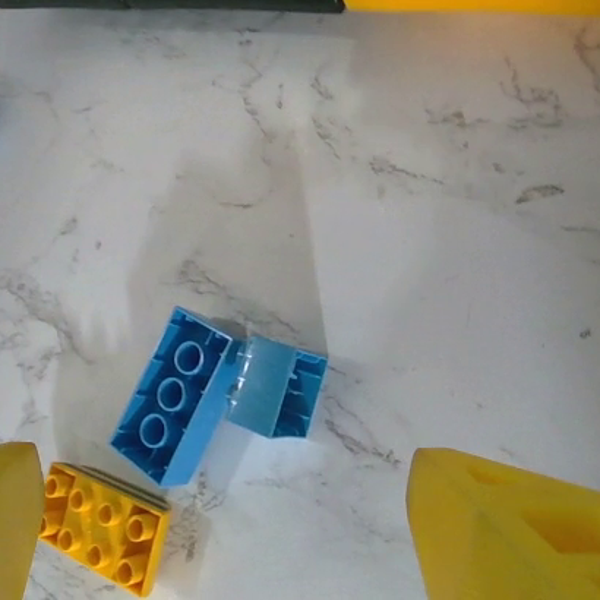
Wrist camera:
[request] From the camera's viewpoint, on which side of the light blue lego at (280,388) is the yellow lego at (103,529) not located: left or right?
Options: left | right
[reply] right
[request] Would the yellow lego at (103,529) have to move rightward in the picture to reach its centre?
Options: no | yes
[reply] yes
